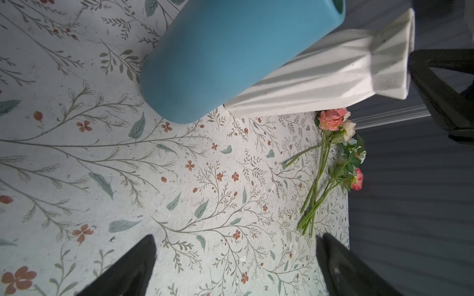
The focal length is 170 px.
With 4.1 centimeters more along my pointing direction, would I still be short of the blue vase at (230, 56)?
Answer: yes
If I wanted my jaws lined up with the blue vase at (230, 56), how far would I slide sideways (centimetres)? Reply in plain English.
Answer: In the left-right direction, the blue vase at (230, 56) is displaced from the claw by 0.3 centimeters left.
Please tell me how far I should go up or down in the end effector's frame to center on the blue vase at (230, 56). Give it in centimetres. Reply in plain English.
Answer: The tool-frame vertical offset from the gripper line to the blue vase at (230, 56) comes out to 8.9 centimeters up.
